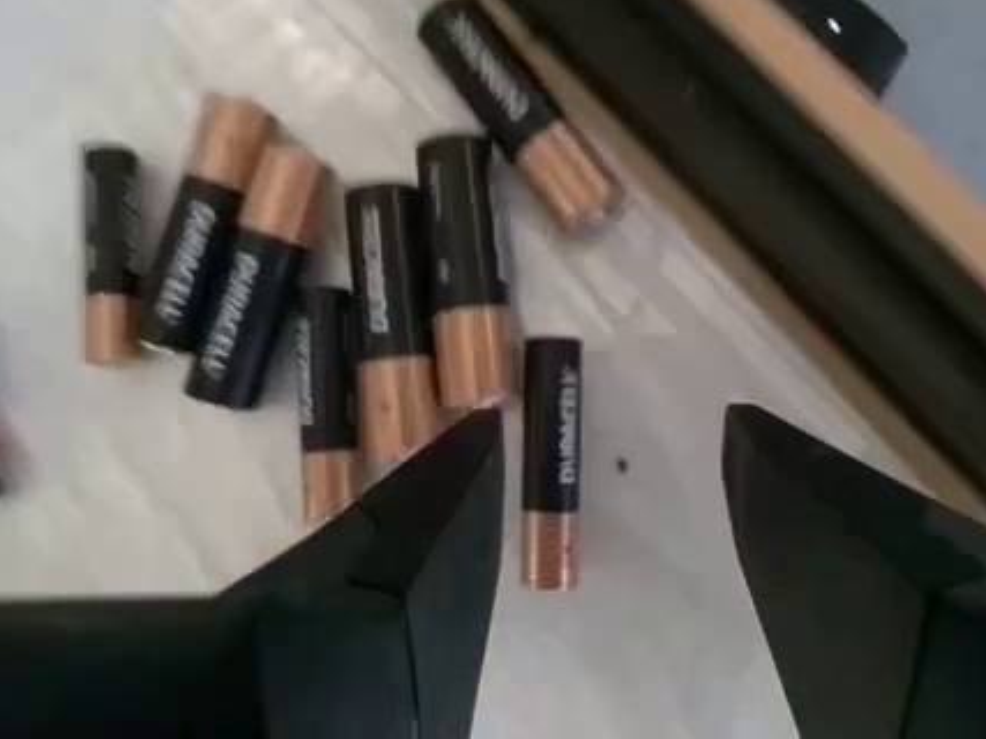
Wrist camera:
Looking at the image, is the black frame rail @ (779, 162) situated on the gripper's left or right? Right!
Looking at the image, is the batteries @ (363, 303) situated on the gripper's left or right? Left!
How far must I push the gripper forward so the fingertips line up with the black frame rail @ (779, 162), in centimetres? It's 3.1 centimetres.
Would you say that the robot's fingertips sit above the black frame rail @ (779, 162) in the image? No.
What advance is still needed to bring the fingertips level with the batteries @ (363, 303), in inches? Still 1.2 inches.
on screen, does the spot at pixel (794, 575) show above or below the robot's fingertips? The spot at pixel (794, 575) appears below the robot's fingertips in the camera image.
